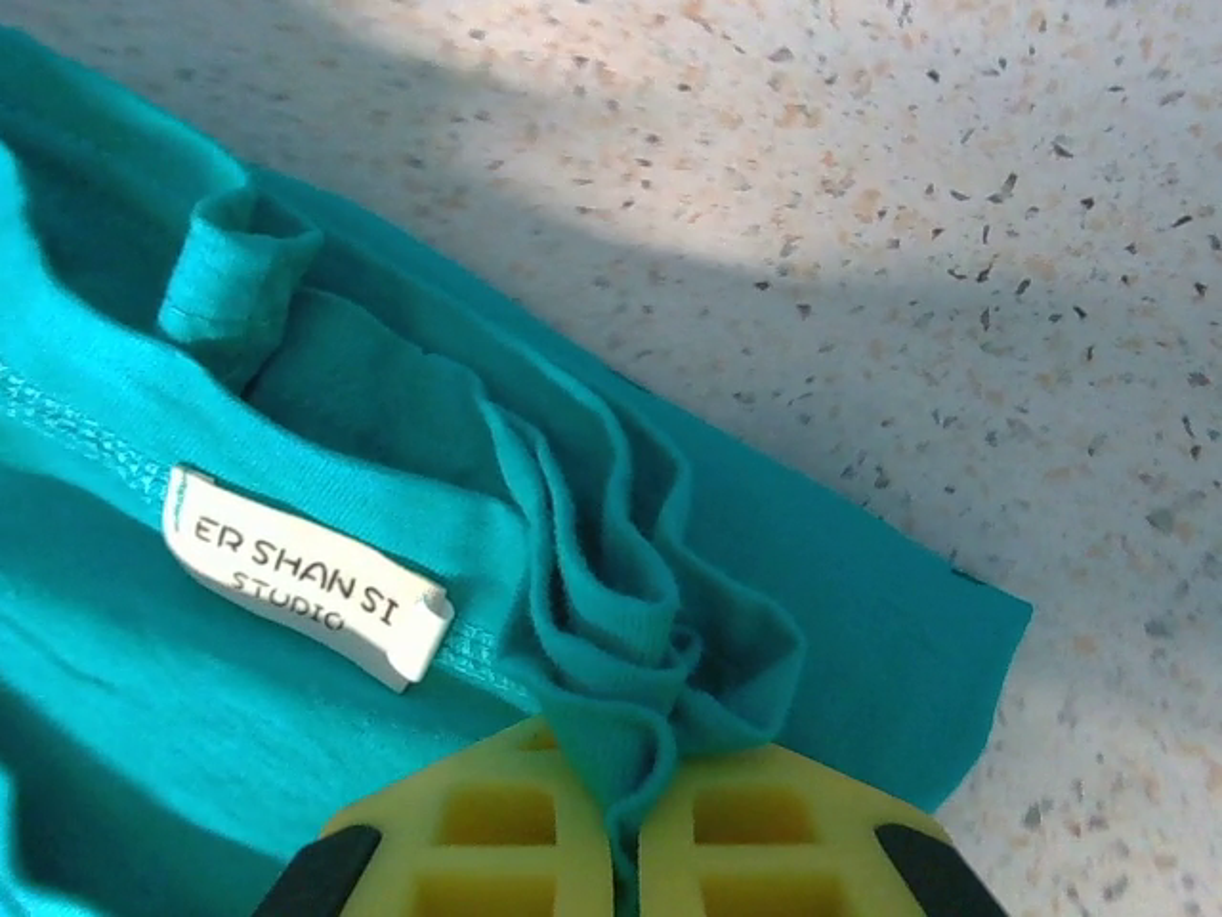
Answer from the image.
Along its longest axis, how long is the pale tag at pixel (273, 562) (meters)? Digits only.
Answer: 0.041
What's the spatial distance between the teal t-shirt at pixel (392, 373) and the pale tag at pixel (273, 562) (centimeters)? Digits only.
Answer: 3.2
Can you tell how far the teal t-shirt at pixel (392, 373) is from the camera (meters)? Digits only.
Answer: 0.111
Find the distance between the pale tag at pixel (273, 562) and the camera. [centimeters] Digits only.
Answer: 9.6
